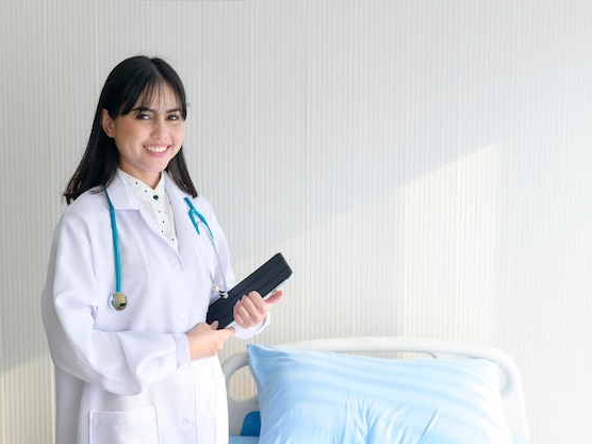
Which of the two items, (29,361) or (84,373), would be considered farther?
(29,361)

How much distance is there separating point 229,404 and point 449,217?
0.81 m

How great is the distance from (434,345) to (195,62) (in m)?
1.03

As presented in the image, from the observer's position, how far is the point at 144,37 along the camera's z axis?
2.15 meters

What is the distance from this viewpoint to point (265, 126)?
2.20 metres

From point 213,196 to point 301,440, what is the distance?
748 millimetres

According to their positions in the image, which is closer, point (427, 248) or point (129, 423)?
point (129, 423)

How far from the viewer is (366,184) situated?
2.23m

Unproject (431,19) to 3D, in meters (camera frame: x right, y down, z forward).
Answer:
(0.38, -0.57, 2.20)

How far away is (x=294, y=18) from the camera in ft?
7.16

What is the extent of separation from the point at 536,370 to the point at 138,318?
51.9 inches

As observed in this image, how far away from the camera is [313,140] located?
221 centimetres

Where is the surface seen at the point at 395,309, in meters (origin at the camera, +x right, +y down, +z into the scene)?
(0.29, 0.25, 2.26)

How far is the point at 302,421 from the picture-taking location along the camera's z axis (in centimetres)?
183

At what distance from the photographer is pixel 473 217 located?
2.25 meters

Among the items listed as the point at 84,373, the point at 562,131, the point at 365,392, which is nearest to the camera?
the point at 84,373

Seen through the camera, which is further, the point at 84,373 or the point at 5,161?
the point at 5,161

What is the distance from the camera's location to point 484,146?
2231mm

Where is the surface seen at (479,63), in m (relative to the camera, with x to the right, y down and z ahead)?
(0.52, -0.45, 2.21)

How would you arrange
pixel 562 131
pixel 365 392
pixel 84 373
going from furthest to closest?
pixel 562 131 → pixel 365 392 → pixel 84 373

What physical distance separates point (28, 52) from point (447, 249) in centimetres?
129

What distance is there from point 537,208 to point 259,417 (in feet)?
3.23

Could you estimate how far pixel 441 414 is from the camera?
72.9 inches
